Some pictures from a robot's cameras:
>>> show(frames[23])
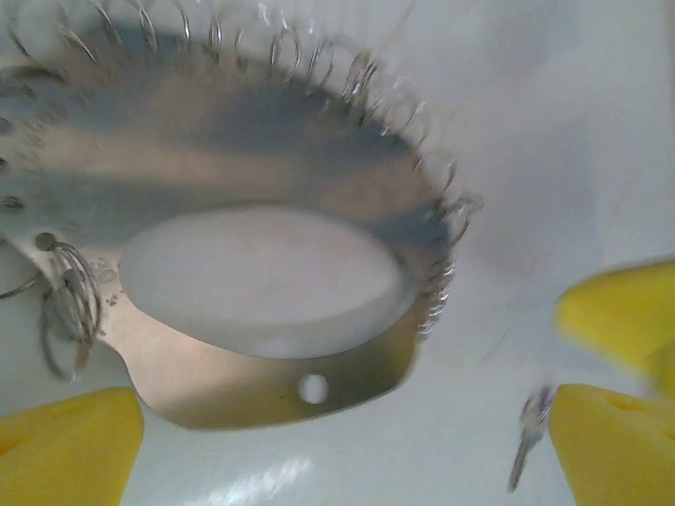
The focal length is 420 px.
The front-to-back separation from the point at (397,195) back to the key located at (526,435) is 6.2 centimetres.
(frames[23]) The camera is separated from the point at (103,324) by 10.9 centimetres.
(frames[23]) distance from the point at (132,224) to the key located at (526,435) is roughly 24.3 centimetres
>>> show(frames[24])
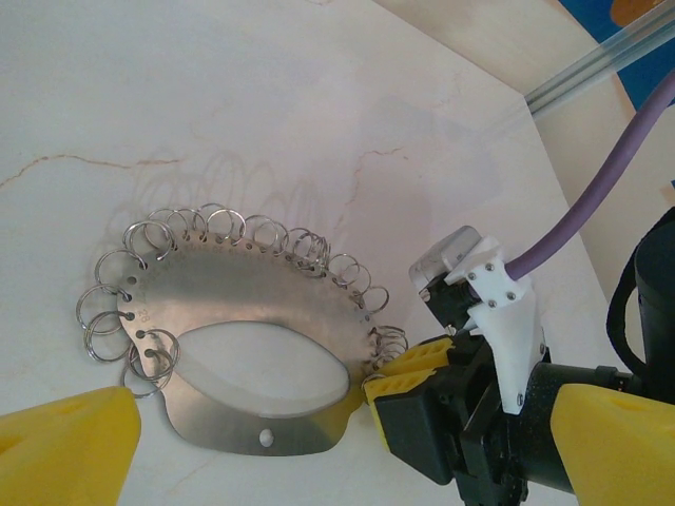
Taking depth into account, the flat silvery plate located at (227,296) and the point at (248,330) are 2.3 centimetres apart.
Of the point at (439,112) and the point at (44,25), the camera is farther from the point at (439,112).
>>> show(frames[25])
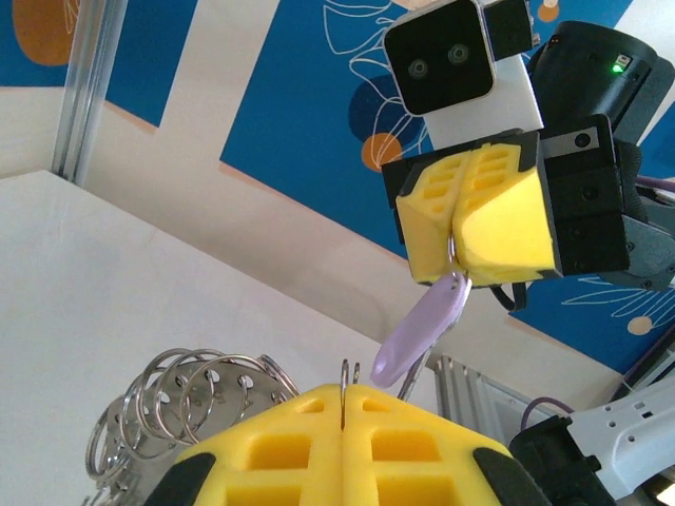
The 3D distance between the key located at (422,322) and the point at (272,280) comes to 62.2 centimetres.
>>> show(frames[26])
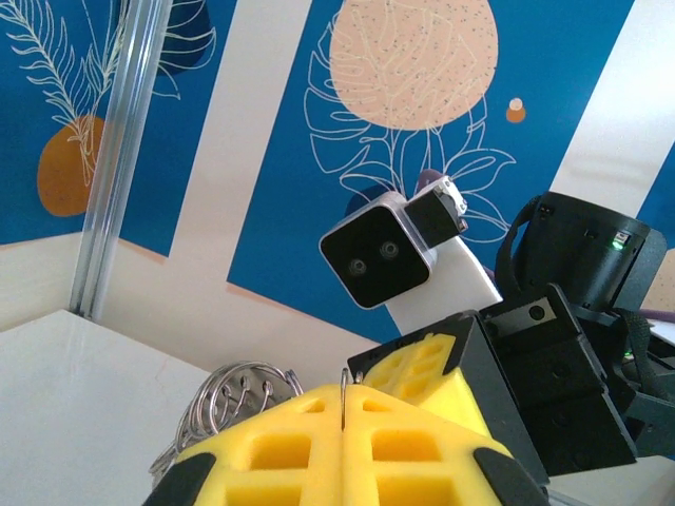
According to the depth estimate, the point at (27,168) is 54.4 centimetres from the camera.
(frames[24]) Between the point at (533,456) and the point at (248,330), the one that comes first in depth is the point at (533,456).
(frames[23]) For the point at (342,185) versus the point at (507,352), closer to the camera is the point at (342,185).
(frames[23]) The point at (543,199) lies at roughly 27.9 centimetres from the camera.
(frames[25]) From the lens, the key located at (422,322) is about 13.1 centimetres away.
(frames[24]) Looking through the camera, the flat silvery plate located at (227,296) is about 23.4 centimetres away.
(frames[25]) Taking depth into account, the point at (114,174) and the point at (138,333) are 37.1 centimetres apart.
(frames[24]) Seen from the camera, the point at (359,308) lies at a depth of 29.3 centimetres.
